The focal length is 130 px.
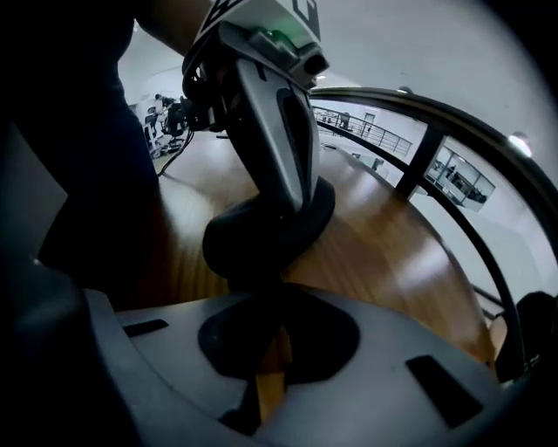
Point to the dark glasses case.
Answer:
[261, 235]

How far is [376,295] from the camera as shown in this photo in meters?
0.113

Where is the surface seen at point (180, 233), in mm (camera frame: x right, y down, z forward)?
(-132, 18, 143)

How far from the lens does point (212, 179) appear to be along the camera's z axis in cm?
23.3

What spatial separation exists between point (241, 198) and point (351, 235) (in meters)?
0.172

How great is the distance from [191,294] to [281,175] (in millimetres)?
134

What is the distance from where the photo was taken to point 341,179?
0.281 meters

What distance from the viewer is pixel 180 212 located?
0.548 ft

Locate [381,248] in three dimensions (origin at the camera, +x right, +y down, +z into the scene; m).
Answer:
(0.138, 0.041, 0.157)

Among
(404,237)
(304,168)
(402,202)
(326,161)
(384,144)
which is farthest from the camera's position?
(384,144)

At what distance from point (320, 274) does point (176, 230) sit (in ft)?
0.609

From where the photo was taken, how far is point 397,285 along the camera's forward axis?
0.396 ft

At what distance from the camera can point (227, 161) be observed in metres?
0.291

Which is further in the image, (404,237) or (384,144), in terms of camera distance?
(384,144)

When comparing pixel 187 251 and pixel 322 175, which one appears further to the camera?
pixel 322 175

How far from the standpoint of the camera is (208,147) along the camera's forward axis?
36.2cm

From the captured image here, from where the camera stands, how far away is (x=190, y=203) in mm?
183

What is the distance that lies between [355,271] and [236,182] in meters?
0.230
